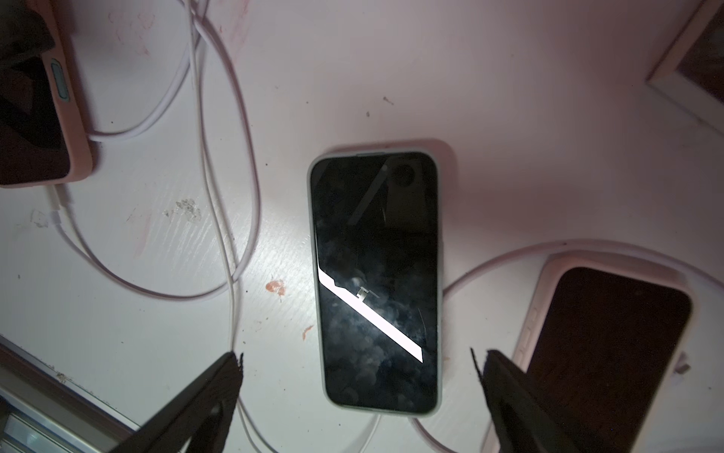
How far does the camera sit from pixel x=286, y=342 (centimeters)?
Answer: 17.3cm
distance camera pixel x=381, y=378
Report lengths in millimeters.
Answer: 155mm
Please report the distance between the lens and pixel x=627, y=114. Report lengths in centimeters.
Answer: 13.1cm
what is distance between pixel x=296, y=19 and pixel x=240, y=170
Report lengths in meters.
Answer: 0.084m
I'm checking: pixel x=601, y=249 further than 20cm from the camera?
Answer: no
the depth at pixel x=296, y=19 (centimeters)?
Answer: 13.8cm
